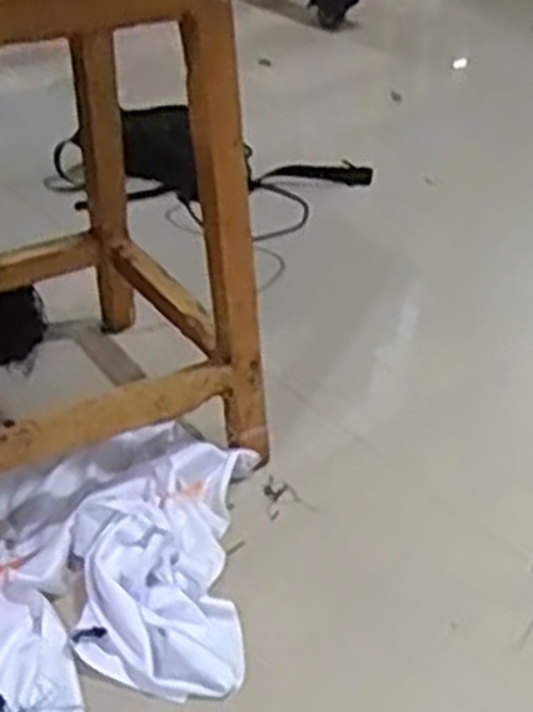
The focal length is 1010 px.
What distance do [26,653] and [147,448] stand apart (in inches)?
10.86

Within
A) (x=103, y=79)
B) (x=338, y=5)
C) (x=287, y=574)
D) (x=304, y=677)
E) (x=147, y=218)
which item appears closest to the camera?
(x=304, y=677)

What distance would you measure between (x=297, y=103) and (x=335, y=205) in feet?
1.810

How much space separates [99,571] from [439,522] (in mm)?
336

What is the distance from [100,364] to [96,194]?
0.239 m

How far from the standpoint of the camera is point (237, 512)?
0.976 meters

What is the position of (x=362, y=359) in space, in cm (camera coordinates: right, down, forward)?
(11.4, 0.6, 122.0)

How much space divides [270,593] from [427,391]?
360mm

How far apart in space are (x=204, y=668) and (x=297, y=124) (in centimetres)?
146.3

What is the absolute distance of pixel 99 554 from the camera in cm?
87.3

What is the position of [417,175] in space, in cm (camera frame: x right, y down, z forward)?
(22.8, -27.1, 157.2)

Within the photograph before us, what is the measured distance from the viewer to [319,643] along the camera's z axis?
848 mm

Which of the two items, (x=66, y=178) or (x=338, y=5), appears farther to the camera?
(x=338, y=5)

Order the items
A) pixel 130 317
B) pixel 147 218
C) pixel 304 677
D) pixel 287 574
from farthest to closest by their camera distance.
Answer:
pixel 147 218, pixel 130 317, pixel 287 574, pixel 304 677

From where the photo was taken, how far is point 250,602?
88.2cm

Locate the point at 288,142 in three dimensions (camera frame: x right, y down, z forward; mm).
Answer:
(42, -424, 2060)

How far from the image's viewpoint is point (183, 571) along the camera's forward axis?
87.8cm

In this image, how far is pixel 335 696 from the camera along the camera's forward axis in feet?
2.651

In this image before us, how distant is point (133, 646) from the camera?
2.660 ft

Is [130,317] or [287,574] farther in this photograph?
[130,317]

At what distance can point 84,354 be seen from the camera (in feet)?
4.013

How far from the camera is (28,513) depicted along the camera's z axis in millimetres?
948

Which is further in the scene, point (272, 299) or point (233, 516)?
point (272, 299)
